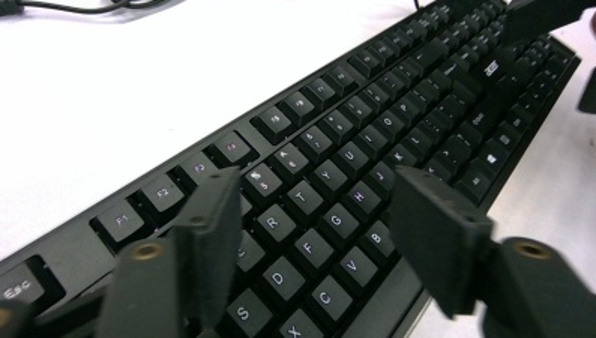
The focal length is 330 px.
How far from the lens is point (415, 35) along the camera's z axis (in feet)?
0.792

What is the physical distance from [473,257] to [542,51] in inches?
11.76

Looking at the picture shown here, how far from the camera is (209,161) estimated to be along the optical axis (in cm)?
14.8

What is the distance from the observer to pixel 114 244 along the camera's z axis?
0.122 metres

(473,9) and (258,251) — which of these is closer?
(258,251)

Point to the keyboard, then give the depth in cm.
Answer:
(493,69), 25.4 cm

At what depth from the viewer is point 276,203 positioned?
152 millimetres

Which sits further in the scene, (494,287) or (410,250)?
(410,250)

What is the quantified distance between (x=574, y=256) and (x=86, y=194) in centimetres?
27.5

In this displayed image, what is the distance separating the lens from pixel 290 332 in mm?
123

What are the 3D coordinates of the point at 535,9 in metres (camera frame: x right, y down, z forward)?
(0.124, -0.084, 0.172)

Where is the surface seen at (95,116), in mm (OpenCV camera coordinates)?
(-108, -28, 170)

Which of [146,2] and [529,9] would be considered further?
[146,2]

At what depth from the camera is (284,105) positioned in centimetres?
17.7

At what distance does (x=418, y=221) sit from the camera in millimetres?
88

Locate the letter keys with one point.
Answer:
[343, 221]

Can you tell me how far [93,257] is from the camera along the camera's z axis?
4.72 inches

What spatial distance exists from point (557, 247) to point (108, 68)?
0.955 ft

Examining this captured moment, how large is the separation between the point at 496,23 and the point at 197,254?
0.325 meters
